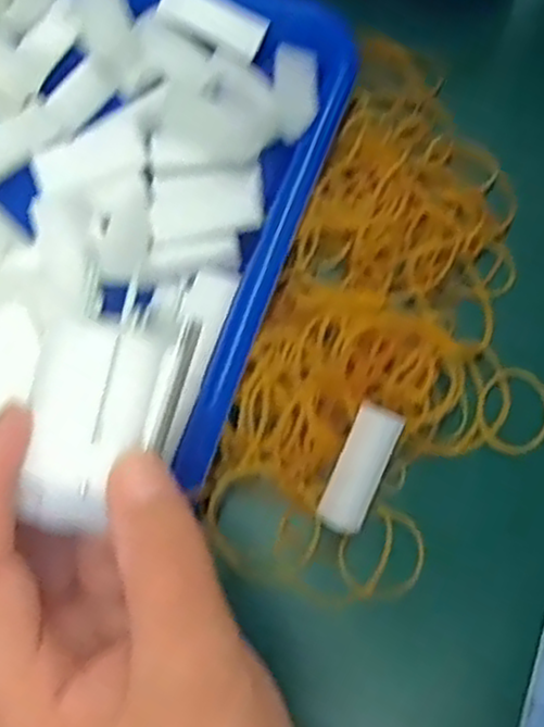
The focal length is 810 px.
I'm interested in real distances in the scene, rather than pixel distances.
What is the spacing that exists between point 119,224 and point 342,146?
9.9cm

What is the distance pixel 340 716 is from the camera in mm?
336

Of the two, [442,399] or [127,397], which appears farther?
[442,399]

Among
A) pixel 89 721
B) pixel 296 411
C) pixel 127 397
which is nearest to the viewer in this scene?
pixel 89 721

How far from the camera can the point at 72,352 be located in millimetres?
223

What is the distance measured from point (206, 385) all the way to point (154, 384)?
0.082 meters

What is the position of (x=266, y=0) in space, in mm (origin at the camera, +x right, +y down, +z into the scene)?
(-2, -157, 343)

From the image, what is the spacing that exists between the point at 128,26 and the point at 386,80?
115mm

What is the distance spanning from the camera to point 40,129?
32.7 centimetres

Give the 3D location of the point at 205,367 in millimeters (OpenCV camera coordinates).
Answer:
(-25, 1, 308)

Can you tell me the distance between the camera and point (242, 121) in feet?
1.088

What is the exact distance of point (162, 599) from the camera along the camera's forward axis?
20.4cm

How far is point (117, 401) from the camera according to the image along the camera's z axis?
0.223 m

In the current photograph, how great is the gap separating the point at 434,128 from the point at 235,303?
0.126m

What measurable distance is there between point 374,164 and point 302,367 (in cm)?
9.7

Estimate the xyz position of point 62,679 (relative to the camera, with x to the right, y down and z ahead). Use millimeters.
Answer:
(-51, 77, 203)

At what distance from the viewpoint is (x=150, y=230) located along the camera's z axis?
0.326 meters

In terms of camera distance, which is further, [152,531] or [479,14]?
[479,14]

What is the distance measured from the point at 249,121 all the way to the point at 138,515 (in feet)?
0.611

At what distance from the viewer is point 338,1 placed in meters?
0.376

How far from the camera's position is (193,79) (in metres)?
0.348

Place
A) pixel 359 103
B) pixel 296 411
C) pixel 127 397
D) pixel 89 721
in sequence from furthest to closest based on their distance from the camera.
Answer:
pixel 359 103, pixel 296 411, pixel 127 397, pixel 89 721

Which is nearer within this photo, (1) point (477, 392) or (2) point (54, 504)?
(2) point (54, 504)
